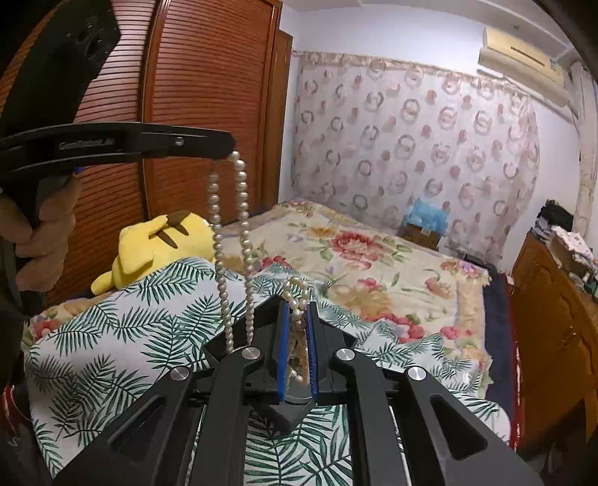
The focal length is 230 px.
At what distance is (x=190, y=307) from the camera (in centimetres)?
34.0

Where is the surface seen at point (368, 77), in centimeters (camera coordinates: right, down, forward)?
(60.6, -149.8, 148.2)

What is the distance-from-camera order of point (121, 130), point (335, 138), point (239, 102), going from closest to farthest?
point (121, 130) → point (239, 102) → point (335, 138)

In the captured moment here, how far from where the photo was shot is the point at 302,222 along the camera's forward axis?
1278mm

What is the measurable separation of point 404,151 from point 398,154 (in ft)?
0.20

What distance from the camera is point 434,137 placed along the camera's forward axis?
1451 mm

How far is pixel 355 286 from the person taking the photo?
846 millimetres

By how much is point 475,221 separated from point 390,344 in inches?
64.19

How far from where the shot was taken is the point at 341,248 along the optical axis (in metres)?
1.12

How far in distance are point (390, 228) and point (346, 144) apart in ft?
2.80

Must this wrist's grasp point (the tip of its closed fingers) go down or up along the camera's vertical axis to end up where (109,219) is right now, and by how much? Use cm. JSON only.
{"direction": "up", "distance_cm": 16.4}

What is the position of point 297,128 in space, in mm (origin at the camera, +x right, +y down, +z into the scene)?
(-5, -1214, 2037)

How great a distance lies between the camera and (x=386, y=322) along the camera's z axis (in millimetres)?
663

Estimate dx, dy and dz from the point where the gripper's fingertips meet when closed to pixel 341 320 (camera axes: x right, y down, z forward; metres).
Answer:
(0.135, 0.173, 0.557)

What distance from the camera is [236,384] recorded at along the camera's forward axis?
62 mm

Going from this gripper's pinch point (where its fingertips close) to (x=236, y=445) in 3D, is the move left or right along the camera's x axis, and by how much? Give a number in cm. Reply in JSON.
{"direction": "left", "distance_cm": 1.7}

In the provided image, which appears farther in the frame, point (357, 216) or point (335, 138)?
point (357, 216)

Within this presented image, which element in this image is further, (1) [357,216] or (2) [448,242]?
(1) [357,216]

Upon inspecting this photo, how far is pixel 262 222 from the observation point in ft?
3.83

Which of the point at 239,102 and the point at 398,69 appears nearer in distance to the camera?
the point at 239,102

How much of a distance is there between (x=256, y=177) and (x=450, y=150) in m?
1.52

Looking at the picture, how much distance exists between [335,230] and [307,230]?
160mm

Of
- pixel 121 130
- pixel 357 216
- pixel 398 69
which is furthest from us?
pixel 357 216

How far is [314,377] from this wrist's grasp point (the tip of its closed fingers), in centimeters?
5.8

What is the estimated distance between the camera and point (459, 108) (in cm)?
121.2

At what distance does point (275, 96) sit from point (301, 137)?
2.968 feet

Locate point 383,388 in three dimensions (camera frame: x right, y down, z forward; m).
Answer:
(0.027, 0.043, 0.060)
